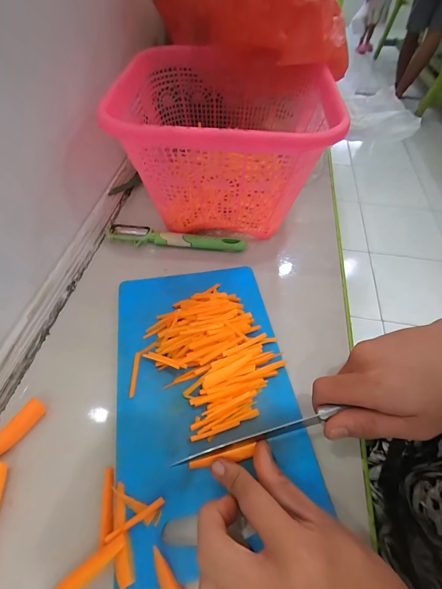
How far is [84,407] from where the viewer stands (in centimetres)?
24.5

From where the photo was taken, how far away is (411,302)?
1524 mm

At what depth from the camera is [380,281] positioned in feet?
5.033

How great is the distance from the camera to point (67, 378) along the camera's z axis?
258mm

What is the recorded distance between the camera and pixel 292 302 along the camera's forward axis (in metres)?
0.342

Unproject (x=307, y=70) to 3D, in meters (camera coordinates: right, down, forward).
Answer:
(0.100, -0.258, 0.326)

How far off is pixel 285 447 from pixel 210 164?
0.248m

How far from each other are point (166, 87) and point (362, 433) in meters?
0.436

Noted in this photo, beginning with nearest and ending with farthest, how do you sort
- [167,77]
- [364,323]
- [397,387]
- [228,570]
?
1. [228,570]
2. [397,387]
3. [167,77]
4. [364,323]

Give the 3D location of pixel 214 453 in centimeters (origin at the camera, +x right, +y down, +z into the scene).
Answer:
(-0.5, 12.0, 21.3)

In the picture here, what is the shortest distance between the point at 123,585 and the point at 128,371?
5.39 inches

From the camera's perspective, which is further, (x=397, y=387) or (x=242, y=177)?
(x=242, y=177)

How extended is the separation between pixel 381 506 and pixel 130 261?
38.8 centimetres

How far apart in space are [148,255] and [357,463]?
29.2 centimetres

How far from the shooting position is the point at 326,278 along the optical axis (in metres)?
0.341

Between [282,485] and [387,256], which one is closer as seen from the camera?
[282,485]

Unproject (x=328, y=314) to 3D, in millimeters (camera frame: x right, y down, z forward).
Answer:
(128, 24, 338)

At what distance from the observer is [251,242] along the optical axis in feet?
1.182

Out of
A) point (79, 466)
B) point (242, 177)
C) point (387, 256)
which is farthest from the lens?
point (387, 256)

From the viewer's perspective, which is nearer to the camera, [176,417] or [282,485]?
[282,485]

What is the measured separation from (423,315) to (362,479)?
164.8 centimetres

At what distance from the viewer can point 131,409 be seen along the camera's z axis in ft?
0.764

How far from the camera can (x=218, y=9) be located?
11.78 inches
